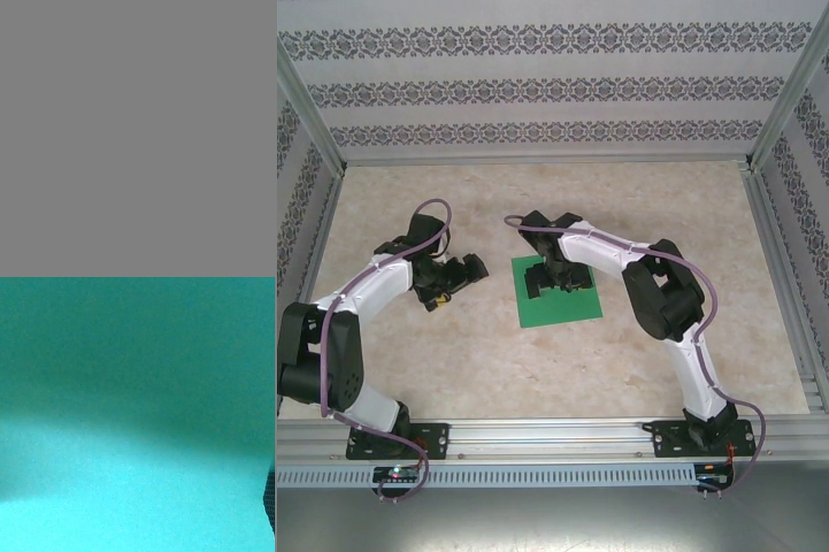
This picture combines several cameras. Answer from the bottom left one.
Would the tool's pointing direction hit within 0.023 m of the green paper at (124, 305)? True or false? False.
